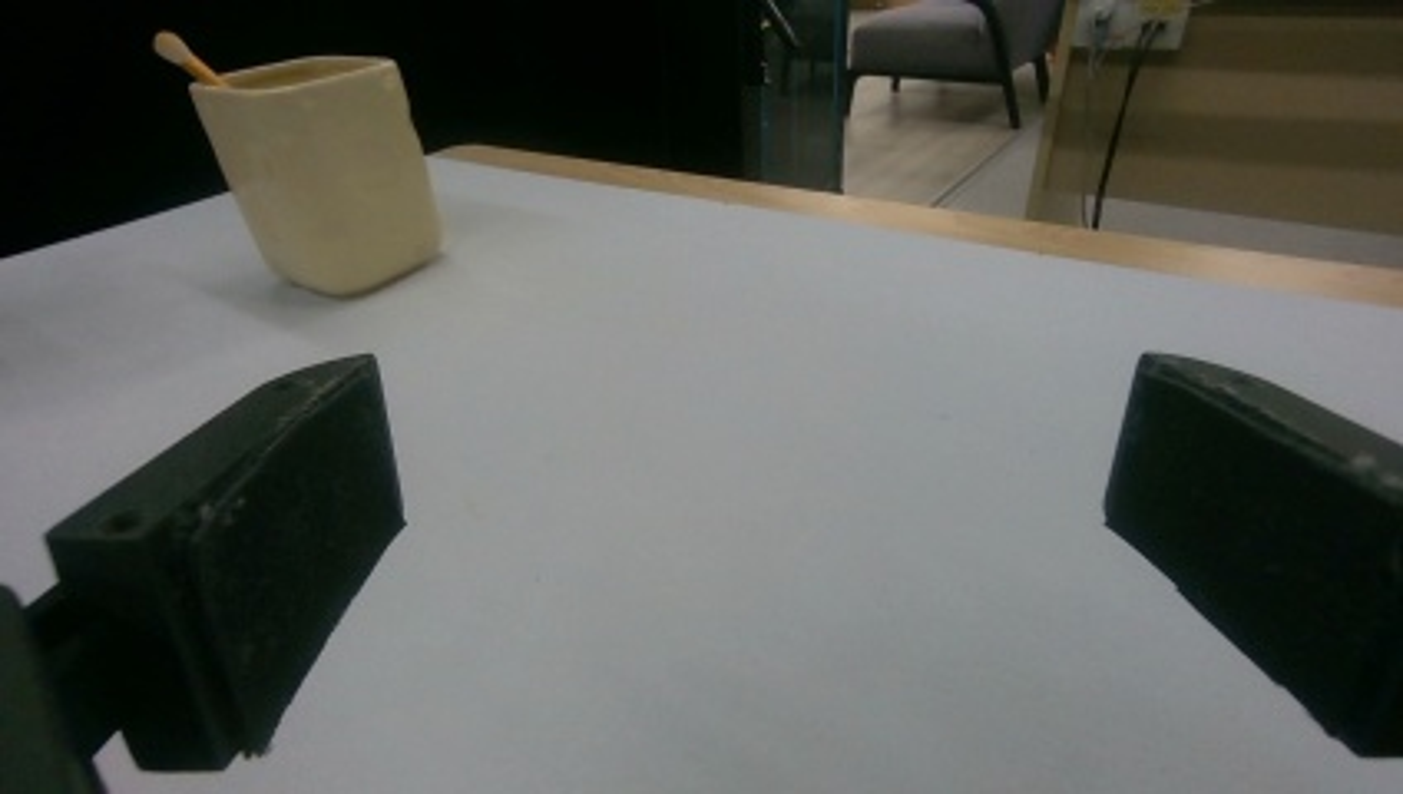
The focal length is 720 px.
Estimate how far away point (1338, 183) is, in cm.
120.7
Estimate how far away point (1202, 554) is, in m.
0.07
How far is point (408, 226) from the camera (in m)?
0.41
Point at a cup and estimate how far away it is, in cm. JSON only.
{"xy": [309, 127], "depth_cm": 34.7}
